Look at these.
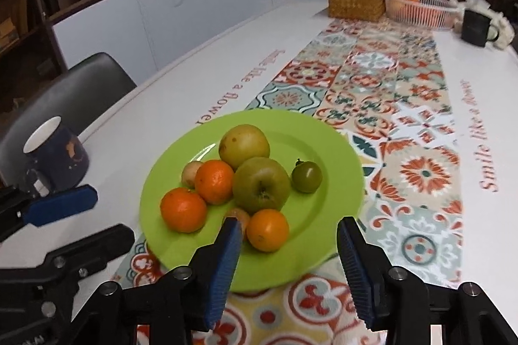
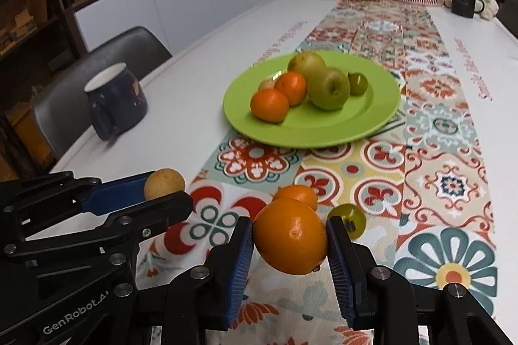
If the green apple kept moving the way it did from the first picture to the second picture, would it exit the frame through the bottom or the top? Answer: The top.
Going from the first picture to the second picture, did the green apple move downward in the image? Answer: No.
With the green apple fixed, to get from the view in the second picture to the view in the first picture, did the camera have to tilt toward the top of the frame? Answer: Yes.
